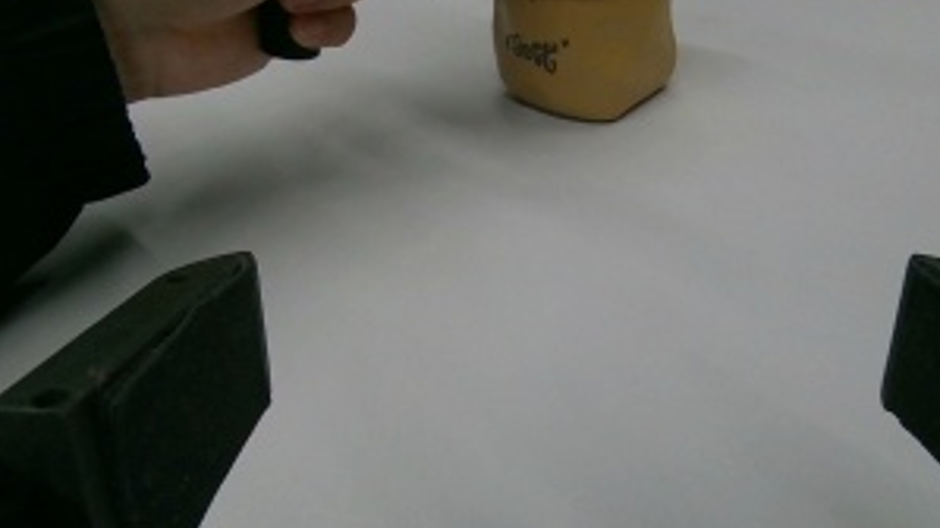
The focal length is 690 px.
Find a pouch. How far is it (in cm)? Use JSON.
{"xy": [583, 11], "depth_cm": 27.5}
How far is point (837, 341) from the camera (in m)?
0.19
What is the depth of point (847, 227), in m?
0.23
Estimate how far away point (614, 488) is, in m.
0.17
